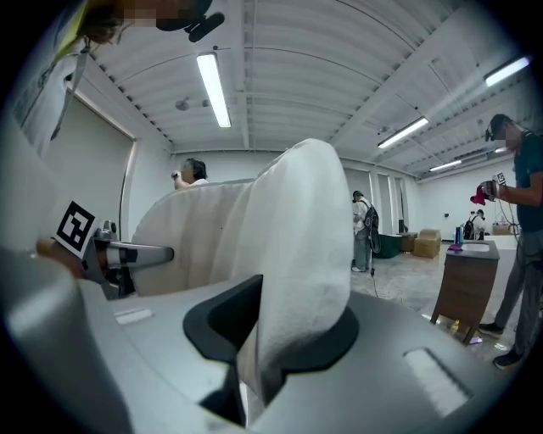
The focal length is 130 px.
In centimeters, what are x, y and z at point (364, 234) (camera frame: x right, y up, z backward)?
(171.7, -38.8, -212.6)

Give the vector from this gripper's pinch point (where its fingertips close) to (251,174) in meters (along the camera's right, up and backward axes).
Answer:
(-0.488, 0.929, -2.602)

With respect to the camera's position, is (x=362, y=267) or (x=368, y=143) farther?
(x=368, y=143)

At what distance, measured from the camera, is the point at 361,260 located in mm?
2150

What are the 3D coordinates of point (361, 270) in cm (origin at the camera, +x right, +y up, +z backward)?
(173.2, -112.5, -211.7)

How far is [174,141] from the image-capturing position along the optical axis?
2261 millimetres

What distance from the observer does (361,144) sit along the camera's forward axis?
246.8cm

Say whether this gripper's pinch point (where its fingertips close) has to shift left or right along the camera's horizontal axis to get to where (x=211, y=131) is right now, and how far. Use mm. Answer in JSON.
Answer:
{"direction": "left", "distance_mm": 1249}

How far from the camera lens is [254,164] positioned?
272.9cm

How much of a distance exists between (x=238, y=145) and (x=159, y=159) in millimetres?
1759

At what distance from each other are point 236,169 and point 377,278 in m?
3.504

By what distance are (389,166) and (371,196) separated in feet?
4.003

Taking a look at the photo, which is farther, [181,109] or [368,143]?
[368,143]

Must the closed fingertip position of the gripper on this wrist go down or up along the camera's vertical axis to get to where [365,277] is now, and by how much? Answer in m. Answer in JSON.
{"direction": "down", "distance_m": 1.079}

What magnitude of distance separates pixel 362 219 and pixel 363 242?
46.9 cm

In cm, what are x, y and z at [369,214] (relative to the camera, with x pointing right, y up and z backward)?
(174.8, 0.0, -203.1)

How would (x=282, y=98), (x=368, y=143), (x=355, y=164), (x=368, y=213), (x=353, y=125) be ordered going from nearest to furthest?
(x=282, y=98)
(x=353, y=125)
(x=368, y=213)
(x=368, y=143)
(x=355, y=164)

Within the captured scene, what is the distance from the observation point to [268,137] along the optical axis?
251.4cm

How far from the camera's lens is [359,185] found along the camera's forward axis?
10.124 feet

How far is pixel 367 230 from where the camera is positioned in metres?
2.082

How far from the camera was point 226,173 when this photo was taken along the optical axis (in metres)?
2.640

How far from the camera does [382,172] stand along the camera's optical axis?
3211 millimetres

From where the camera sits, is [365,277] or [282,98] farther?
[365,277]

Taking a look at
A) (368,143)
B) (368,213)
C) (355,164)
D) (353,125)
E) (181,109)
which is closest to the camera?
(181,109)

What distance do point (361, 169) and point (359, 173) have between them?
0.549 feet

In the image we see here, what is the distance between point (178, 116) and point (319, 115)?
243.6 cm

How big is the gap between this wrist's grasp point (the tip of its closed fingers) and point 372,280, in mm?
2540
